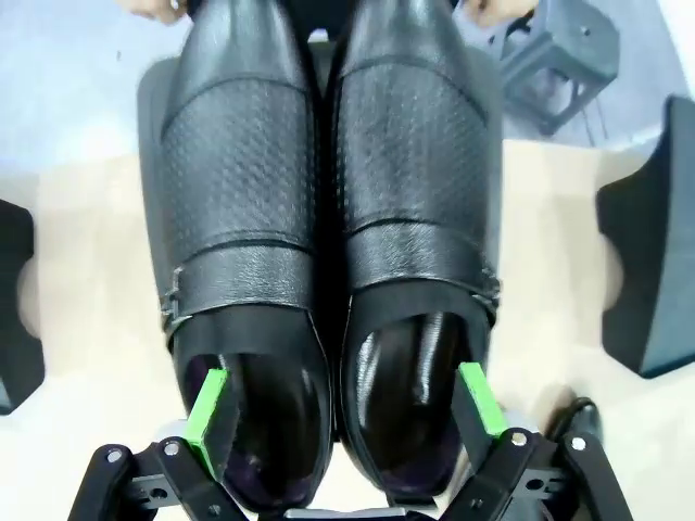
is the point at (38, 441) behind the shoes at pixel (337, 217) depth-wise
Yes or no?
Yes.
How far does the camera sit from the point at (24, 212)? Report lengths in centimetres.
27.4
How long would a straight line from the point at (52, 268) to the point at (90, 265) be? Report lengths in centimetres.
4.6
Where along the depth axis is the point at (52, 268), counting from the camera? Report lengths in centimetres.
29.0
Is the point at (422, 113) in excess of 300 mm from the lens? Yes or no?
No.
